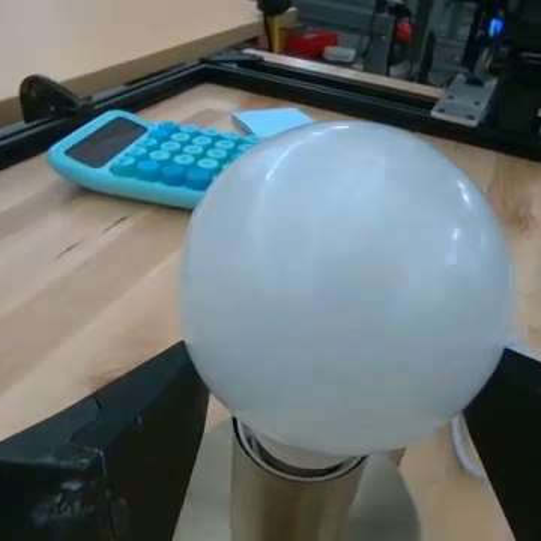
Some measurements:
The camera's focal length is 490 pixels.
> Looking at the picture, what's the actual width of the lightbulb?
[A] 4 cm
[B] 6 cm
B
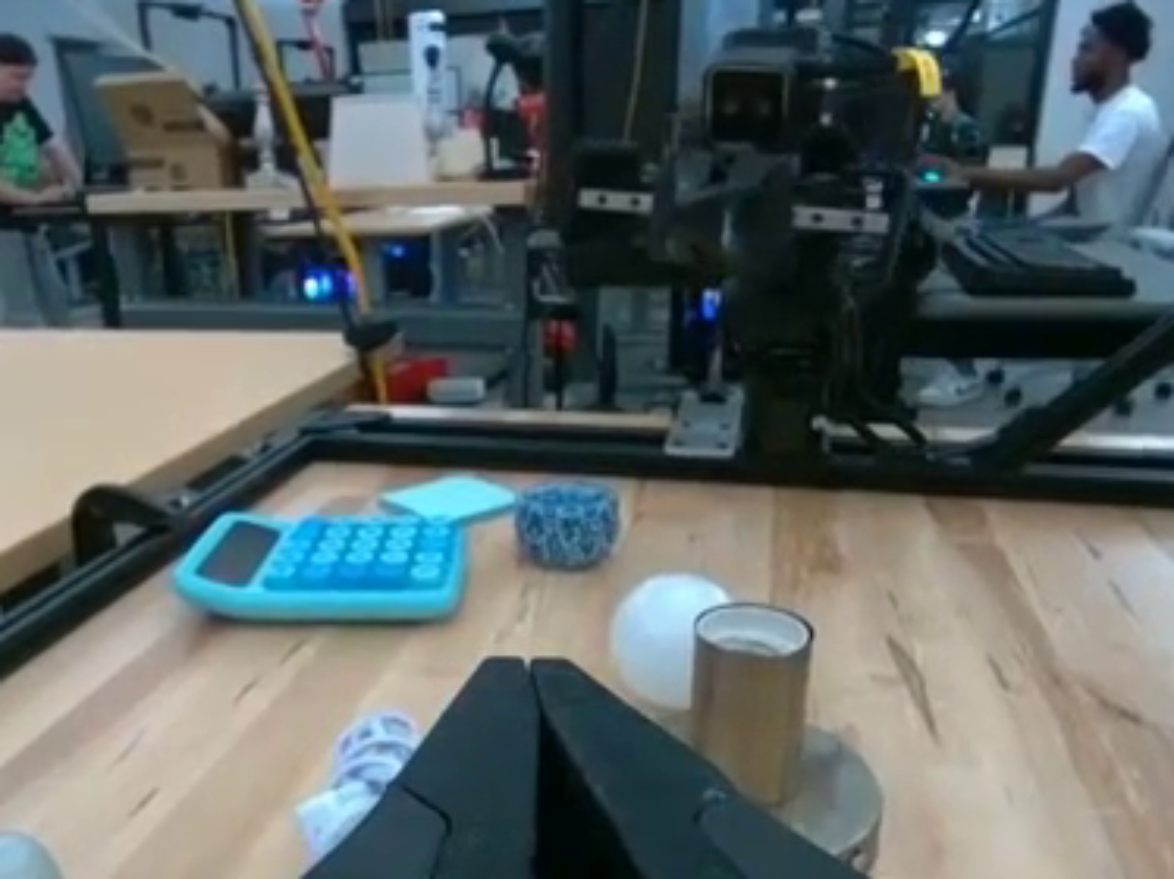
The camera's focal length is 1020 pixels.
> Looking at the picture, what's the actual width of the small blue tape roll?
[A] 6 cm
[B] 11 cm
A
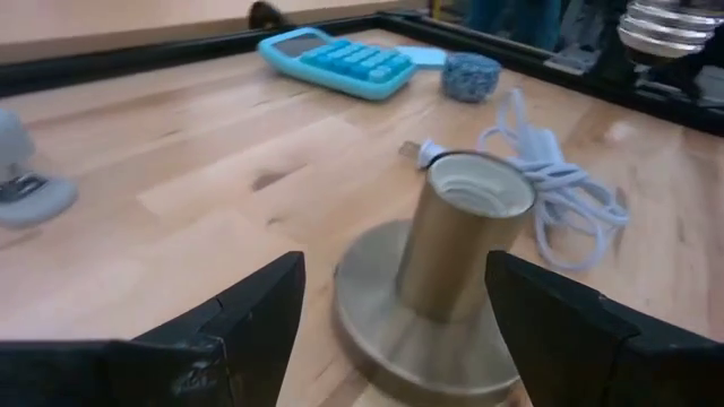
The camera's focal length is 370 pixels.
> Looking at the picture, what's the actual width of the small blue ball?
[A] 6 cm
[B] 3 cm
A
